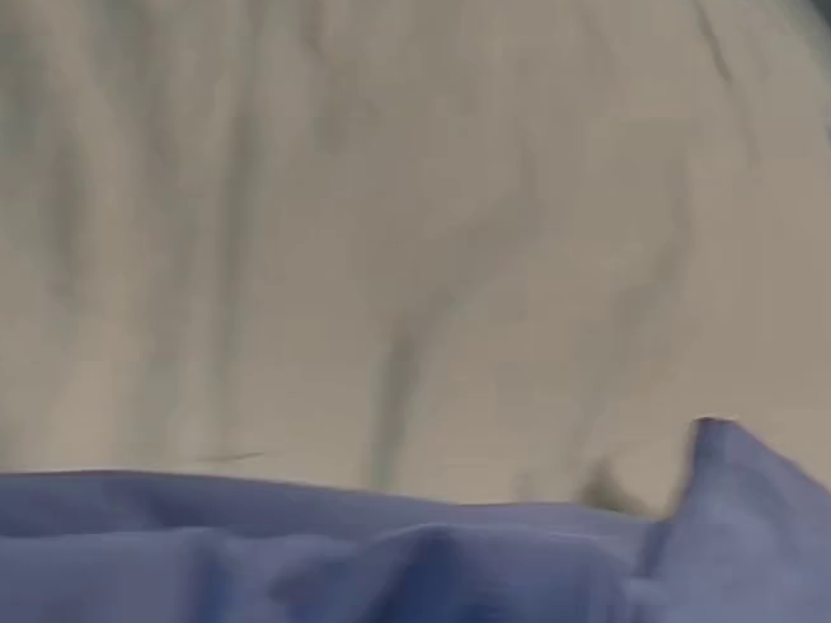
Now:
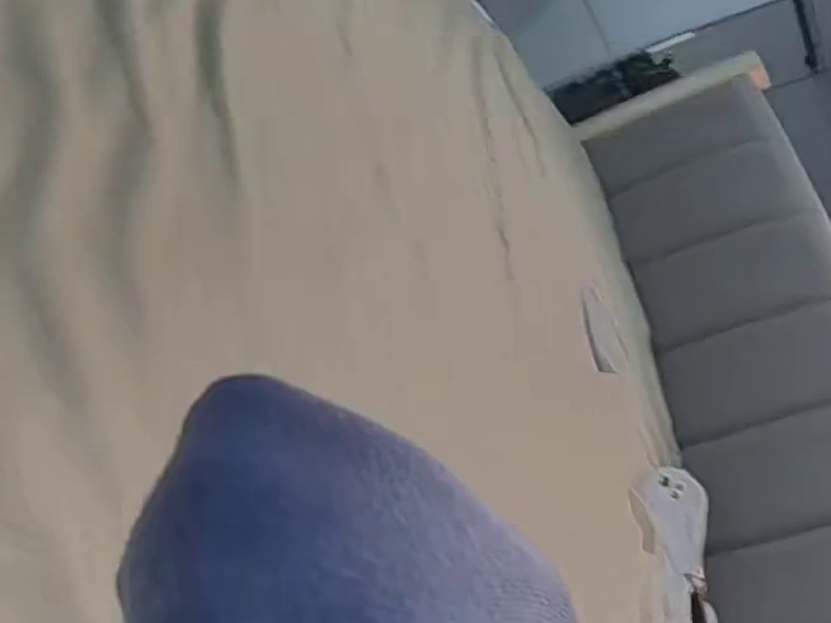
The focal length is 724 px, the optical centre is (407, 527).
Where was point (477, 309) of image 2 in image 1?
[678, 89]
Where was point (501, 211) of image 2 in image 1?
[700, 12]
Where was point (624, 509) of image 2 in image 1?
out of view
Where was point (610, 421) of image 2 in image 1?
out of view
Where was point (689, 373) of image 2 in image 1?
out of view
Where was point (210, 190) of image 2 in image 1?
out of view
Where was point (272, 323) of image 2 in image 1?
[357, 42]
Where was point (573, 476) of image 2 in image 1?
out of view
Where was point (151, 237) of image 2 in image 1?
out of view
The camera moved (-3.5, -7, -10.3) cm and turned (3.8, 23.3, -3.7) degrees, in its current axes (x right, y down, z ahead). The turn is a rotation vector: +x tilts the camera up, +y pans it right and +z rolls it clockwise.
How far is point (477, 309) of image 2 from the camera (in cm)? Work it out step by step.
In image 1: (678, 89)
Lens distortion: too large to triangulate
Depth: about 52.9 cm
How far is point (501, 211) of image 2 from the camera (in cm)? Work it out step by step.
In image 1: (700, 12)
Lens distortion: too large to triangulate
Depth: about 65.2 cm
